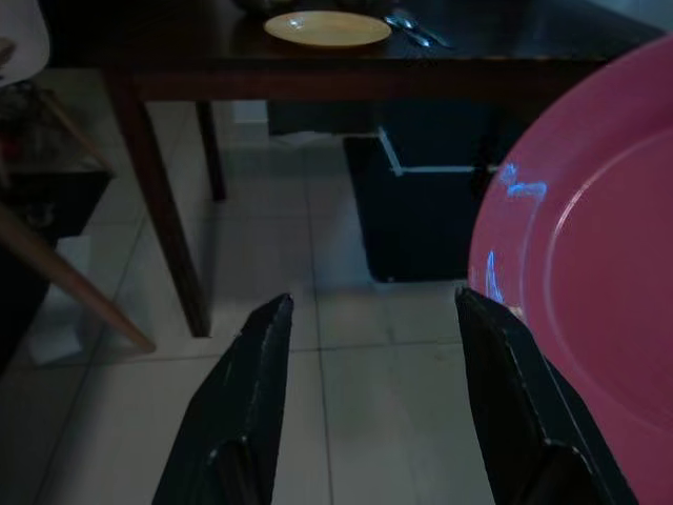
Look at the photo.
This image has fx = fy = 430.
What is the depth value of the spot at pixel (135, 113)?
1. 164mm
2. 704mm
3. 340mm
2
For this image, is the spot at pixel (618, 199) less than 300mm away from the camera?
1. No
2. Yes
2
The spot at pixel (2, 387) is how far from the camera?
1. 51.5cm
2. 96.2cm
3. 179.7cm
2
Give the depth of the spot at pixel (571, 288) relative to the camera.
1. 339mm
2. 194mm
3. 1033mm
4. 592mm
2
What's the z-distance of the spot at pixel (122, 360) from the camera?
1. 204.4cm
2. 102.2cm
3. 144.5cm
2
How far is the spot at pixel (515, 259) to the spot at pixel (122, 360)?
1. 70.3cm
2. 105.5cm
2
